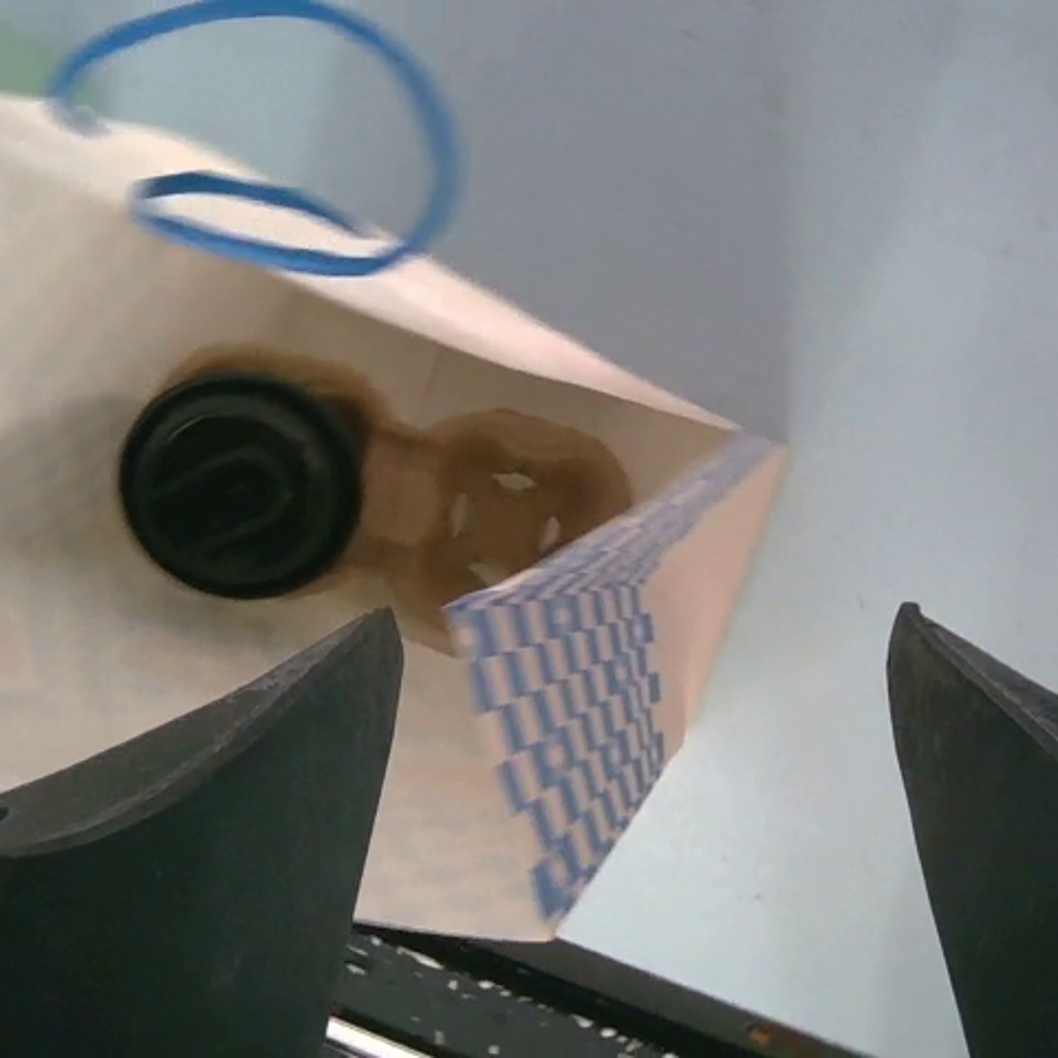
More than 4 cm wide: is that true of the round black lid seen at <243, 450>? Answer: yes
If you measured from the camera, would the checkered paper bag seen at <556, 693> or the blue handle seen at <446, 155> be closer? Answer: the checkered paper bag
